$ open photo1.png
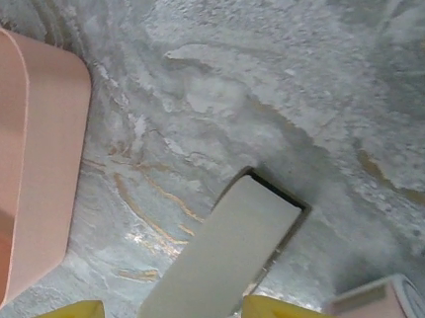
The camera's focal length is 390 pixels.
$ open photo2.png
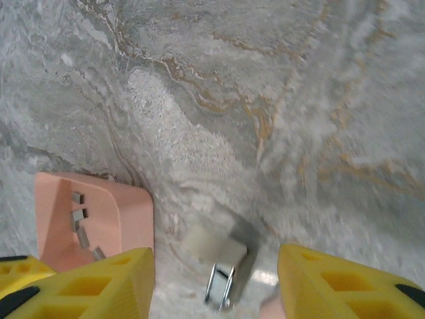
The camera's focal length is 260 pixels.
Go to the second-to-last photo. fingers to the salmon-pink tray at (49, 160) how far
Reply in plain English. The gap from the gripper tips to the salmon-pink tray at (49, 160) is around 9.8 centimetres.
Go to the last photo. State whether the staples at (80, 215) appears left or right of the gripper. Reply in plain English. With respect to the fingers, the staples at (80, 215) is located on the left.
